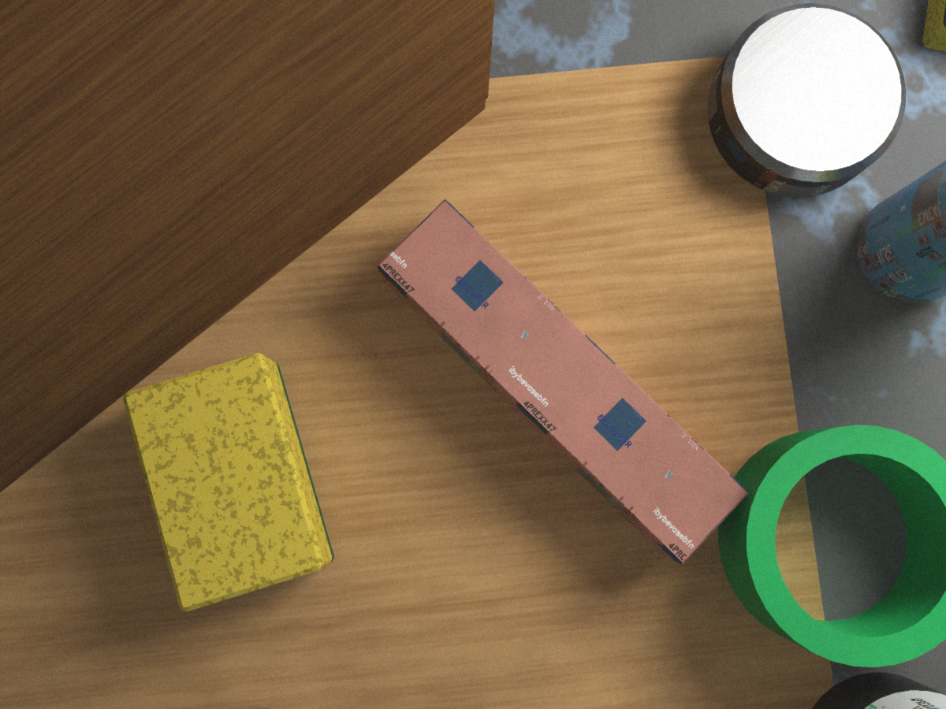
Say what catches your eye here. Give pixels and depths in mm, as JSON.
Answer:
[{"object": "can", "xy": [806, 100], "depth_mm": 465}, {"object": "box", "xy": [561, 383], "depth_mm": 445}]

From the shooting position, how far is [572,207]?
0.494 metres

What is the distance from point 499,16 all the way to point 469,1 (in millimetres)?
142

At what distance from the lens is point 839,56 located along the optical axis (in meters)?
0.467

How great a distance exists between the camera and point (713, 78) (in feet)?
1.647

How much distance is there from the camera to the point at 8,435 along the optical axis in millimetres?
417

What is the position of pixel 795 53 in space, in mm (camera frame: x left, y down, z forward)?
(-147, -137, 467)

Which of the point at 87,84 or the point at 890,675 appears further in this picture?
the point at 890,675

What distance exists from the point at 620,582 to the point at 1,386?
27.6cm

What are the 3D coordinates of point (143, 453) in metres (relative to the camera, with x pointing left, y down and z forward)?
(0.141, 0.042, 0.439)

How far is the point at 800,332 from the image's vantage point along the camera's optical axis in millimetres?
488

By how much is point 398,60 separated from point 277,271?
0.489ft

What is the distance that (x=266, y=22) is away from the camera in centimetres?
28.1

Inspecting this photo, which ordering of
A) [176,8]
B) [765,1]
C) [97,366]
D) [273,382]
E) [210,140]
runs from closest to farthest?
[176,8], [210,140], [97,366], [273,382], [765,1]

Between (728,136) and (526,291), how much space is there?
122mm

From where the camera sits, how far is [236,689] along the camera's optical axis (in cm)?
46.6

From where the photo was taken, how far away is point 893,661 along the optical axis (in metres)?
0.424

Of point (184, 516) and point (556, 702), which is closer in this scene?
point (184, 516)
